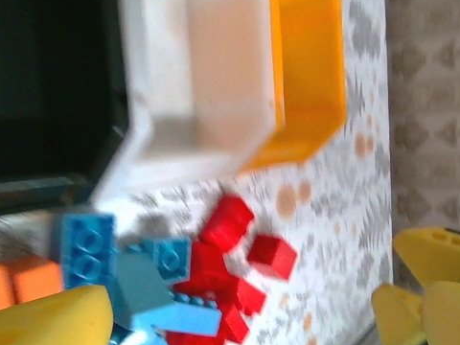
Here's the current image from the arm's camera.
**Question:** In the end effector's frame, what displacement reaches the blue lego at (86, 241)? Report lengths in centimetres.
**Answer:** left 10.8, down 6.9 and forward 11.2

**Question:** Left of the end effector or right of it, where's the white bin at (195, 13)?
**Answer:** left

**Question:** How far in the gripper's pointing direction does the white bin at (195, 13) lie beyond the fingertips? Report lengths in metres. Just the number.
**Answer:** 0.255

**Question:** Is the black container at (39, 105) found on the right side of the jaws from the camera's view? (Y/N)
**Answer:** N

